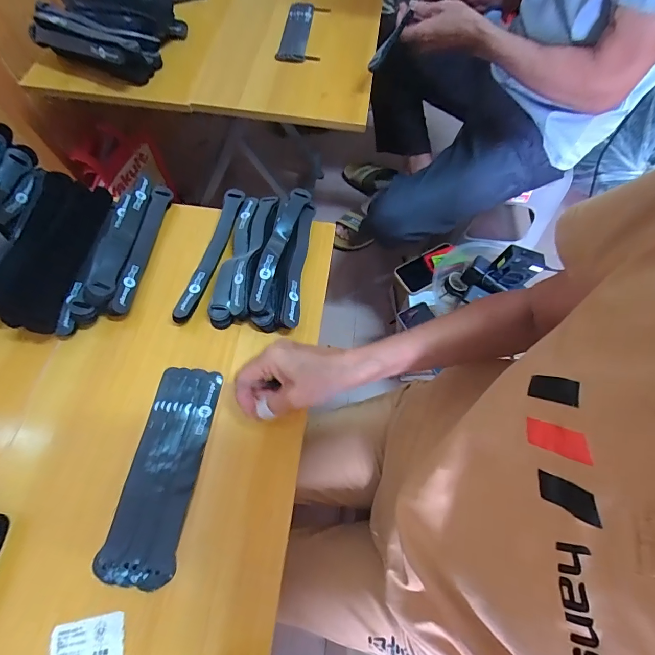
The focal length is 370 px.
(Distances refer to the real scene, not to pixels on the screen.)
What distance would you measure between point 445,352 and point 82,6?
32.10 inches

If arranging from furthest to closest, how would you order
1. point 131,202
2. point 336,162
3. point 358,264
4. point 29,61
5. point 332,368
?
point 336,162 > point 358,264 > point 29,61 > point 131,202 > point 332,368

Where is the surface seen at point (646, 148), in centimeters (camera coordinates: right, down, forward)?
(91.4, -51.1, 105.2)

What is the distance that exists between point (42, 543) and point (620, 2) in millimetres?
985

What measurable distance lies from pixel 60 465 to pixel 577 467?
1.473 ft

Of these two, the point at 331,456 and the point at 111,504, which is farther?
the point at 331,456

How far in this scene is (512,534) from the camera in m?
0.22

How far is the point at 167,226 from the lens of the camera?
508 millimetres

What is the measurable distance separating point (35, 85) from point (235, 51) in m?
0.45

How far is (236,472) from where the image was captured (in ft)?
1.29

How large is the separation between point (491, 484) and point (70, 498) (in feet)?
1.26

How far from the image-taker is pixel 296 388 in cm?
32.7

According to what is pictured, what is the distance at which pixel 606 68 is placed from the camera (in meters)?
0.57

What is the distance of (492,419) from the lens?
257 mm

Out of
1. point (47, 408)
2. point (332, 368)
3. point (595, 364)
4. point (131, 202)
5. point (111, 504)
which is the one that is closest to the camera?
point (595, 364)

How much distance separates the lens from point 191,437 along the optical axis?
1.267 feet

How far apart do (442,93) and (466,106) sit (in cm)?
6.5

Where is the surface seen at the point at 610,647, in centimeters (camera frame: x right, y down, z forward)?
(12.7, 14.4, 16.5)

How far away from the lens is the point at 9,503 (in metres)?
0.36

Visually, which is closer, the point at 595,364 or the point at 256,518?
the point at 595,364

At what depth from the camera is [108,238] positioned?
0.45 meters

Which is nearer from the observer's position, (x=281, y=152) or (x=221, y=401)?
(x=221, y=401)

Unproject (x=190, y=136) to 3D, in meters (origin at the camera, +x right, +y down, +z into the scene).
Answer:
(-0.439, -0.611, 1.176)
